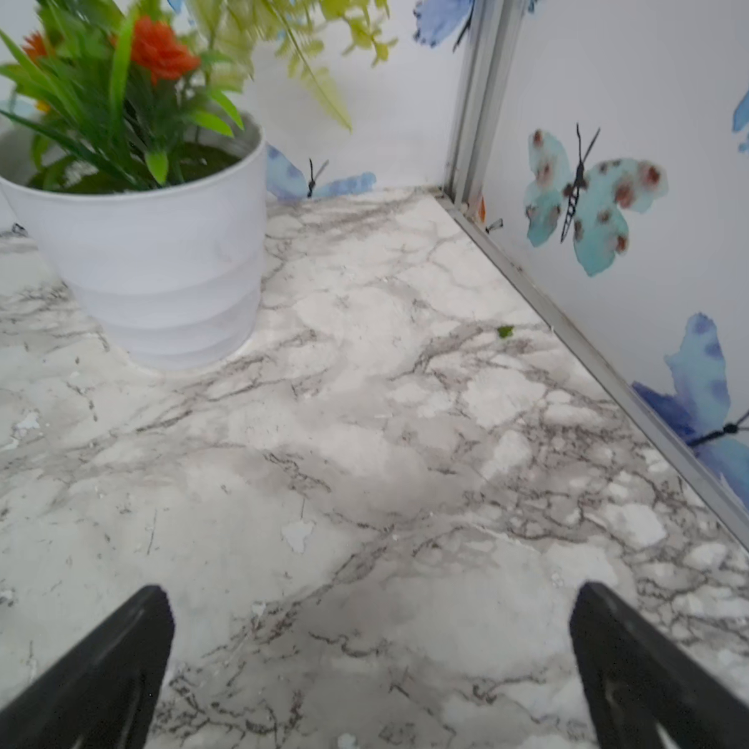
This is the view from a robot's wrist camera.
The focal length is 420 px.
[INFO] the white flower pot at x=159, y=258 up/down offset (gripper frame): Up by 45 millimetres.
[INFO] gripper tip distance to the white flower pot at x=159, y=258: 169 millimetres.
